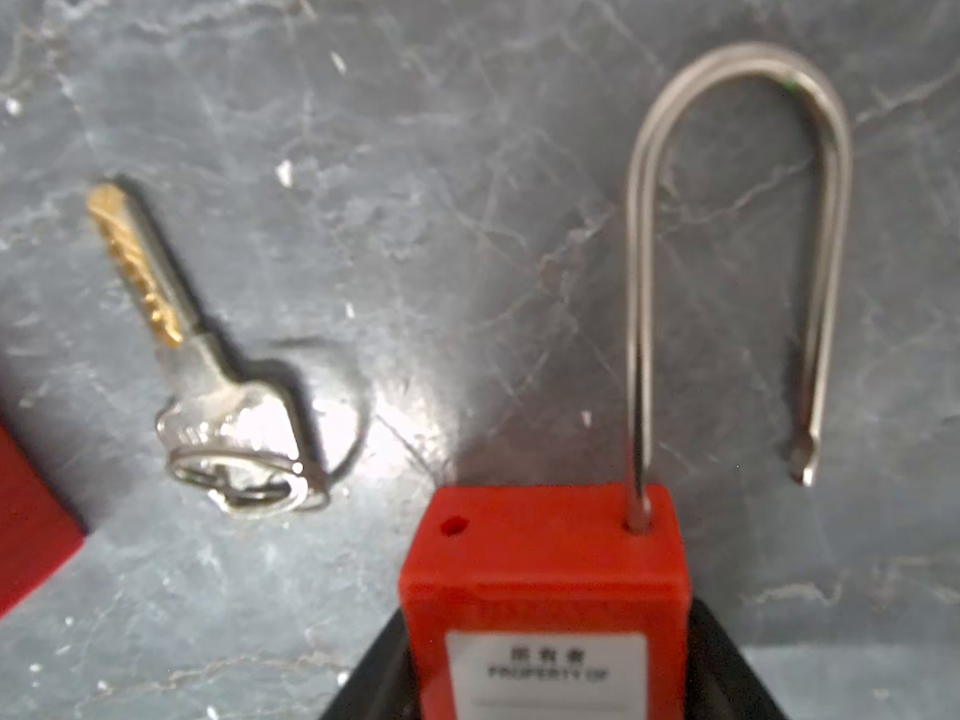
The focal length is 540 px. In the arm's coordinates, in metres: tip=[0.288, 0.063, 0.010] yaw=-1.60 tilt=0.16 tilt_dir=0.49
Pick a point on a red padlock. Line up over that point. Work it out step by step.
Red padlock: at (547, 596)
Spot straight below the gripper: (546, 620)
Gap right in the picture ≈ 0.001 m
Gap up in the picture ≈ 0.022 m
Picture right, in the arm's axes = (cos(yaw), sin(yaw)) = (cos(-1.60), sin(-1.60)) = (-0.029, -1.000)
Picture up, in the arm's axes = (-sin(yaw), cos(yaw)) = (1.000, -0.029)
Move = gap right × picture right + gap up × picture up = 0.001 × (-0.029, -1.000) + 0.022 × (1.000, -0.029) = (0.022, -0.002) m
New position = tip + move = (0.288, 0.063) + (0.022, -0.002) = (0.310, 0.061) m
Length of the move = √(0.022² + (-0.002)²) = 0.022 m
Lined up to begin with (within 0.02 m)? 0.022 ≥ 0.02, so no
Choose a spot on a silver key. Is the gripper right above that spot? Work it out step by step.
Silver key: at (228, 423)
Spot straight below the gripper: (546, 620)
Gap right in the picture ≈ -0.051 m
Gap up in the picture ≈ 0.035 m
Picture right, in the arm's axes = (cos(yaw), sin(yaw)) = (cos(-1.60), sin(-1.60)) = (-0.029, -1.000)
Picture up, in the arm's axes = (-sin(yaw), cos(yaw)) = (1.000, -0.029)
Move = gap right × picture right + gap up × picture up = -0.051 × (-0.029, -1.000) + 0.035 × (1.000, -0.029) = (0.036, 0.050) m
New position = tip + move = (0.288, 0.063) + (0.036, 0.050) = (0.324, 0.113) m
Length of the move = √(0.036² + 0.050²) = 0.062 m
Lined up (within 0.02 m)? 0.062 ≥ 0.02, so no
